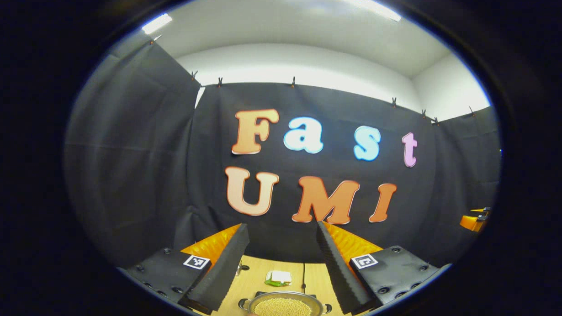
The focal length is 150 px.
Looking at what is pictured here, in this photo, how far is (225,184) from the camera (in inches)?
29.29

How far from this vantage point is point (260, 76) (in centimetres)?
82.3

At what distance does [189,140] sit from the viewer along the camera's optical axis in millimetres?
723

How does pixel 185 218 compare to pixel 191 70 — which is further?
pixel 191 70

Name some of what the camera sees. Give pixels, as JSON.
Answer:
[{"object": "grain-filled pot", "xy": [283, 308]}]

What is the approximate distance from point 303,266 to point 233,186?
0.69 meters

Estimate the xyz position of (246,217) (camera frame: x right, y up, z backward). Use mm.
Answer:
(-181, -356, -703)

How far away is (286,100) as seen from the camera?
0.73 meters

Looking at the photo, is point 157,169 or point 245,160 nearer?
point 157,169

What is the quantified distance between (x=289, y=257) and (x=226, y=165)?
73.4 cm

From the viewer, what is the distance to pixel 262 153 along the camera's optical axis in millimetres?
719

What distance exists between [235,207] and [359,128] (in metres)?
0.82

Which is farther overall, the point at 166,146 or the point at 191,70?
the point at 191,70

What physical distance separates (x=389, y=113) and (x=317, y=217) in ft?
2.84

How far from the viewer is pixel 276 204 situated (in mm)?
707

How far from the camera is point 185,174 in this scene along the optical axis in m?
0.69

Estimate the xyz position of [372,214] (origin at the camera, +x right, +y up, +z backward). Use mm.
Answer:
(529, -369, -670)

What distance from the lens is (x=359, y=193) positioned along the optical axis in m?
0.67
